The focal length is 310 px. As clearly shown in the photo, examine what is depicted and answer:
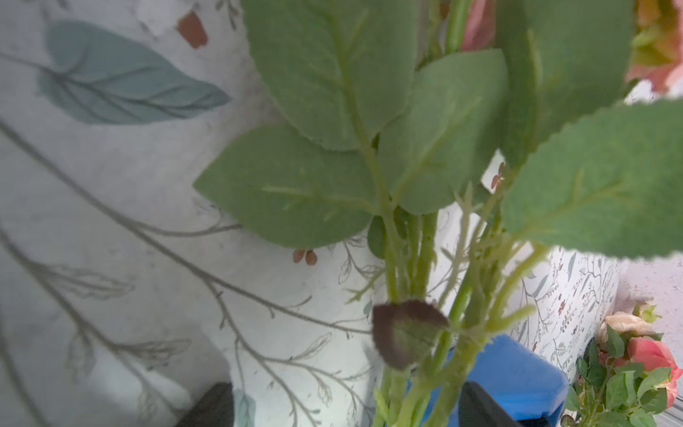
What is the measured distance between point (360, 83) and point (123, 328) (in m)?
0.074

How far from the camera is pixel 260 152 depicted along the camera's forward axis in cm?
7.7

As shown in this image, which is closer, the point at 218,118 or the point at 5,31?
the point at 5,31

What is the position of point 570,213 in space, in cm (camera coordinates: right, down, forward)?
(4.9, 0.0, 6.6)

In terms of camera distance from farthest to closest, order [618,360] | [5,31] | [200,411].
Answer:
[618,360]
[200,411]
[5,31]

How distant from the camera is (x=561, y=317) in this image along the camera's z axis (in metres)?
0.292

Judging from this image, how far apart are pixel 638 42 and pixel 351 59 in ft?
0.216

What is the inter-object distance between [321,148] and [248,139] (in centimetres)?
1.7

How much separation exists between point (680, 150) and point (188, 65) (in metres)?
0.095

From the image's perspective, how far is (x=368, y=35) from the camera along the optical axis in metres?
0.067

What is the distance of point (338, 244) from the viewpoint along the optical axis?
103mm

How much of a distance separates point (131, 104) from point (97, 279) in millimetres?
35

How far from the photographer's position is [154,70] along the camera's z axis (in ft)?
0.216

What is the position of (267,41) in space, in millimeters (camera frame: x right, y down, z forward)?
(-15, -33, 65)

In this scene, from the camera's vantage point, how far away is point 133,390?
7.7 cm

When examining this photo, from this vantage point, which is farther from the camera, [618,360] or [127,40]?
[618,360]

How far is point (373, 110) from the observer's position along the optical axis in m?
0.073

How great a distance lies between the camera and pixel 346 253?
0.106 m

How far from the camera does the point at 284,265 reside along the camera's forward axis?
0.306 feet

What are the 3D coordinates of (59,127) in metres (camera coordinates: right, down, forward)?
(-0.051, -0.015, 0.060)

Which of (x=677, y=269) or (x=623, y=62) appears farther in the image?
(x=677, y=269)

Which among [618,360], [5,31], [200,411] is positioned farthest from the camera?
[618,360]

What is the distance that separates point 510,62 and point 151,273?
0.316ft
